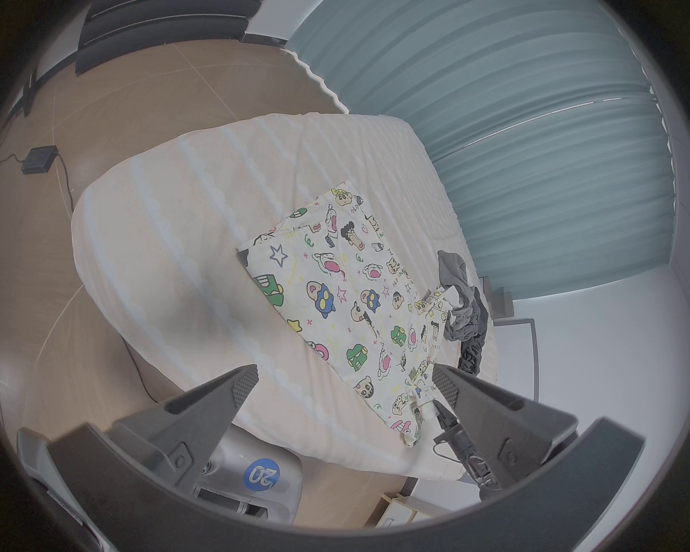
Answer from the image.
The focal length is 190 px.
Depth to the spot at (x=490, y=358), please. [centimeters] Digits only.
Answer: 107.7
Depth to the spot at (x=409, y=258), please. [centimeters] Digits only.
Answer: 52.0
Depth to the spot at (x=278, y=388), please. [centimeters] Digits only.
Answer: 21.4
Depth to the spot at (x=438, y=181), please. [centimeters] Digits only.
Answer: 102.8
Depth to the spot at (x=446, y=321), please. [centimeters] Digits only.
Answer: 61.3
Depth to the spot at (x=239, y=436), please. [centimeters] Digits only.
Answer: 18.3
